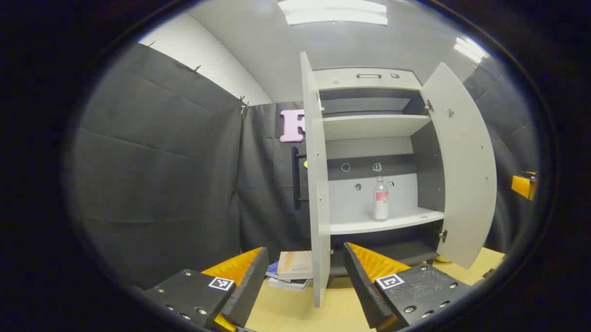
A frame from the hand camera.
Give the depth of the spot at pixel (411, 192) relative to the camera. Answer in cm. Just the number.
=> 64.4
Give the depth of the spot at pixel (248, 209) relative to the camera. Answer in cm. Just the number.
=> 116.1
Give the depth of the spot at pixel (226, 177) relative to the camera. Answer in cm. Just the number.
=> 102.5
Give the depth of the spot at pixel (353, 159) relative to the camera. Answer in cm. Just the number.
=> 76.0
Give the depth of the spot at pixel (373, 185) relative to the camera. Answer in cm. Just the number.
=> 70.7
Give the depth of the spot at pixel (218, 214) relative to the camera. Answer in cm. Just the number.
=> 87.7
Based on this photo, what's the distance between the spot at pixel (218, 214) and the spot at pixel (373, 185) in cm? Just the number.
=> 94.6
